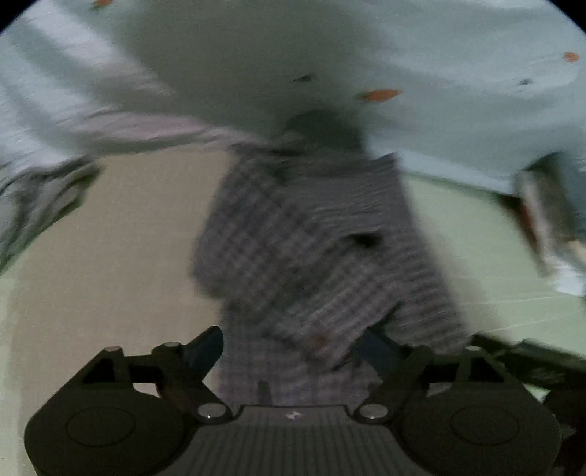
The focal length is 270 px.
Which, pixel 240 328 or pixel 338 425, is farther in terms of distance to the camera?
pixel 240 328

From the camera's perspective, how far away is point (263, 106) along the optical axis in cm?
40.3

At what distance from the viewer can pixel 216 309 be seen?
0.862 ft

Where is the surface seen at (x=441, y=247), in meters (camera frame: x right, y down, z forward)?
(0.233, -0.021, 0.378)

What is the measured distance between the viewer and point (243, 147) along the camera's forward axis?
435mm

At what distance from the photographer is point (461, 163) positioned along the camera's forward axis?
48.3 centimetres

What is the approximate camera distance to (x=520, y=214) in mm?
516

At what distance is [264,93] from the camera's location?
1.249ft

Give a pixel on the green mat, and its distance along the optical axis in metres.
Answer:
[494,256], 0.399 metres

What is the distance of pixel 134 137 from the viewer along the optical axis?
0.389m

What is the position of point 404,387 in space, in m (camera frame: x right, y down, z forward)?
(0.032, 0.036, 0.067)

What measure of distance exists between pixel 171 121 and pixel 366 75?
1.095 feet

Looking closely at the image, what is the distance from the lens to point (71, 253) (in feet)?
0.869

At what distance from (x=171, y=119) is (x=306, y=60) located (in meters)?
0.251

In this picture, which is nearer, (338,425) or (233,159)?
(338,425)

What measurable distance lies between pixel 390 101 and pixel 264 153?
0.233 meters

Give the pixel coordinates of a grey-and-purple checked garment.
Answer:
(311, 249)

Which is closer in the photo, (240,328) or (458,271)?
(240,328)

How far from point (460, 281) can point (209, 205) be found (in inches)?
14.71
